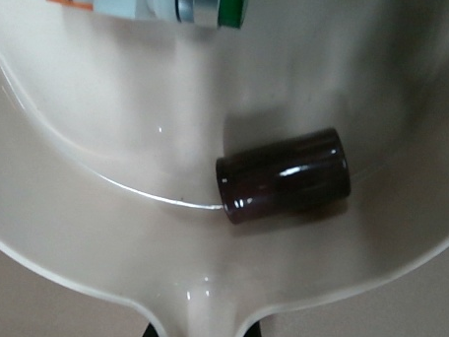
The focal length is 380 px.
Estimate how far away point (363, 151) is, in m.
0.170
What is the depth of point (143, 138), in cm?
17.6
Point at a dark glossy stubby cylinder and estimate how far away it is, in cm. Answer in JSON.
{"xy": [299, 173], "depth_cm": 16.4}
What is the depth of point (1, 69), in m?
0.158
